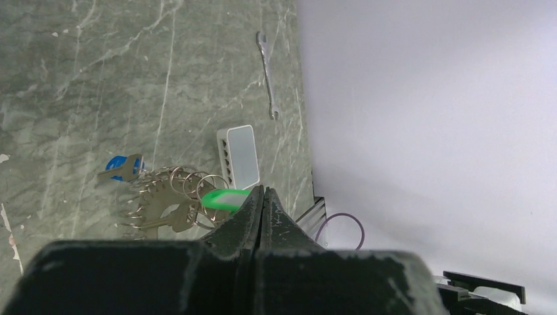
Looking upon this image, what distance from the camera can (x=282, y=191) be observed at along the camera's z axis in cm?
62.6

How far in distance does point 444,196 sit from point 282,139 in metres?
0.405

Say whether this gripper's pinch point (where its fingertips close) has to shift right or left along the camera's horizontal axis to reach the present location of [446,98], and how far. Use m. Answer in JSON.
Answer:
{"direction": "right", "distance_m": 0.375}

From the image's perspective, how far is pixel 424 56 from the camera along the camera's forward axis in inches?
24.40

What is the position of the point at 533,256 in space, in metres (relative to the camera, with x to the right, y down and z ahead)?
(0.547, 0.208, 0.602)

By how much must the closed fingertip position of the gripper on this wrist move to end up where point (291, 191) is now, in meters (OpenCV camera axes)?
(0.039, 0.059, 0.517)

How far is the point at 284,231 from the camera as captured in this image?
87 mm

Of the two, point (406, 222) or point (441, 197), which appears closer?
point (441, 197)

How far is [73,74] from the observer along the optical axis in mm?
277

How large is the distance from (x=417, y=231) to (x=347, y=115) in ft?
1.133

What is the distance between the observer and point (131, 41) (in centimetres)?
32.7

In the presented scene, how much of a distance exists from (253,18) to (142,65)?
27.4 centimetres

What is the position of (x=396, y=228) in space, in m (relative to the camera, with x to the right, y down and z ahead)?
(0.309, 0.179, 0.736)

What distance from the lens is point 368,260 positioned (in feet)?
0.109

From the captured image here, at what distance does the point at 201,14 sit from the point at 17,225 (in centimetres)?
34.5

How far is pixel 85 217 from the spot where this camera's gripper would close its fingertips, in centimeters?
23.7

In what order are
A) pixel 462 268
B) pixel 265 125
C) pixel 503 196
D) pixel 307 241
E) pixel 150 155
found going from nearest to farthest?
1. pixel 307 241
2. pixel 150 155
3. pixel 265 125
4. pixel 503 196
5. pixel 462 268

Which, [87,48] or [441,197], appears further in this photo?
[441,197]

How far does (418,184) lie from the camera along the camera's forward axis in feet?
2.251

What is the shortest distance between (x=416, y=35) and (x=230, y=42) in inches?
16.45

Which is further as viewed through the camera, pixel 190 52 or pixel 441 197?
pixel 441 197

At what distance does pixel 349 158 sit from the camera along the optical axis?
75.8 cm

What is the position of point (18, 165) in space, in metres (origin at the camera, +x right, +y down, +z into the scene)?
(-0.223, 0.005, 0.241)

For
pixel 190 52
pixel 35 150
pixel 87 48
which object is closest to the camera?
pixel 35 150

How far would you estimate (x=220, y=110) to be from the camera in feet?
1.499

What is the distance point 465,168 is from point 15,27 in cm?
76.3

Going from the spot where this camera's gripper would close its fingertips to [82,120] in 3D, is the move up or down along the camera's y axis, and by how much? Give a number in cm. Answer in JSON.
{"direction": "up", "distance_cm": 5.7}
